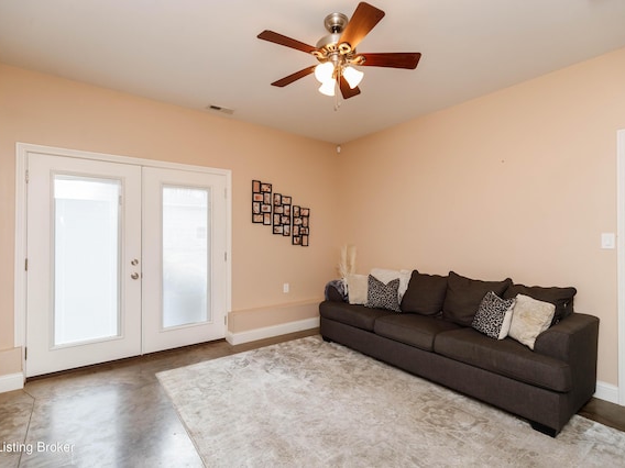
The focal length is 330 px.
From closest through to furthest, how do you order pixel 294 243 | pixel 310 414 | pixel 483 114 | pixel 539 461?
pixel 539 461 → pixel 310 414 → pixel 483 114 → pixel 294 243

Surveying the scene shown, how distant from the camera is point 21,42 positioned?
8.15 feet

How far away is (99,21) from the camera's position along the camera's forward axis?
2255 millimetres

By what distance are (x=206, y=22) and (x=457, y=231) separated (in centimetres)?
312

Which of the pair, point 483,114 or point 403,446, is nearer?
point 403,446

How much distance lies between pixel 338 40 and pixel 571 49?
6.57 feet

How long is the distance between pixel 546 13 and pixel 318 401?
3.18 metres

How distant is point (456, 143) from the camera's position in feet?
12.2

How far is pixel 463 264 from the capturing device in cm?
364

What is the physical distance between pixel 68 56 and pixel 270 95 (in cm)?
175

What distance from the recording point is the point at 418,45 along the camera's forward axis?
2552 millimetres

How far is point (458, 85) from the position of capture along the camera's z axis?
126 inches

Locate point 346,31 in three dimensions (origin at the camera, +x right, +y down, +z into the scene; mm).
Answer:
(188, -1150, 1858)

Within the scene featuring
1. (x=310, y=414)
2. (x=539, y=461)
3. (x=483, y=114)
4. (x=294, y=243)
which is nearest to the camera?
(x=539, y=461)

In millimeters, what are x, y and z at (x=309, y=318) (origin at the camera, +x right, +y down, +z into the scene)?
(-45, 1216, 4727)

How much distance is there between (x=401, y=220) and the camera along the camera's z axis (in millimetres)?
4315

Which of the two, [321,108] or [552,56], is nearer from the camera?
[552,56]

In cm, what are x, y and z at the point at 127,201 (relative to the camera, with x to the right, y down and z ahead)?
(-195, -34, 339)

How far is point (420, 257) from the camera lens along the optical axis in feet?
13.4

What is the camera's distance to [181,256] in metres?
3.77

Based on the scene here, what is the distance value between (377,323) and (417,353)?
493 mm

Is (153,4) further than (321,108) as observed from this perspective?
No

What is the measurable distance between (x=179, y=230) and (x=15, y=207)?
1440 millimetres
